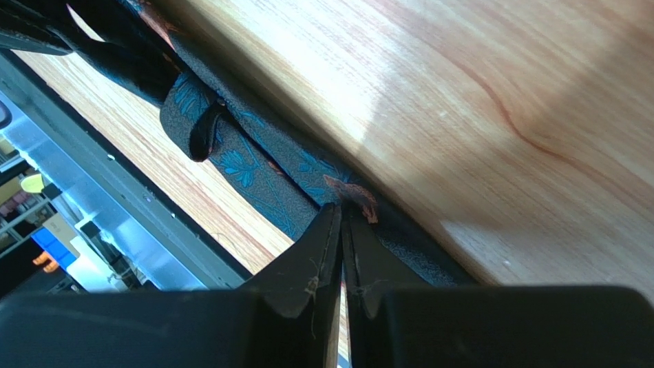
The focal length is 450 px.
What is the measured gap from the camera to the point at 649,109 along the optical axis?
6.6 centimetres

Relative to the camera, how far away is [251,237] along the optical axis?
256mm

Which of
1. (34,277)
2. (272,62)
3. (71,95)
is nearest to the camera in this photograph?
(272,62)

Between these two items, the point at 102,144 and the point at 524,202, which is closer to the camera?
the point at 524,202

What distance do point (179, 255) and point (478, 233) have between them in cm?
36.1

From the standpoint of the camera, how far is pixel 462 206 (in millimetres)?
113

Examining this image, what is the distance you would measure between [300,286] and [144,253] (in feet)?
1.890

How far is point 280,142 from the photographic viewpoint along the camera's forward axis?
0.136m

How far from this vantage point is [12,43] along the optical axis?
157 millimetres

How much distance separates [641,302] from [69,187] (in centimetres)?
74.0

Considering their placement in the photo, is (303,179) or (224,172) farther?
(224,172)

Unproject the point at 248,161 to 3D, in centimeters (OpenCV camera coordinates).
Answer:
(-2.8, -0.8, 16.3)

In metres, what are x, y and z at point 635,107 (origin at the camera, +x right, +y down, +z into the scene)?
(0.049, -0.012, 0.067)

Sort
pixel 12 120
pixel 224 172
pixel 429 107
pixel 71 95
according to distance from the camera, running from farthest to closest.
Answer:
pixel 12 120
pixel 71 95
pixel 224 172
pixel 429 107

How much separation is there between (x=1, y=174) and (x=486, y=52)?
4.910m

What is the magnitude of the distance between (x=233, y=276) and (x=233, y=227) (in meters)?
0.095

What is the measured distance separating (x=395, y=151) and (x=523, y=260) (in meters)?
0.042

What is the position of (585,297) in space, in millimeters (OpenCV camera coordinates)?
(20, 9, 34)

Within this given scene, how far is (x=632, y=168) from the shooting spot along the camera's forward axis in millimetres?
74

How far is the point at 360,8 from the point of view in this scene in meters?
0.091

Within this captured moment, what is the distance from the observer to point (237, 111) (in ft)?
0.465

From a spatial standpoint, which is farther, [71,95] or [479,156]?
[71,95]

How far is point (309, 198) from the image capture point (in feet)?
0.507
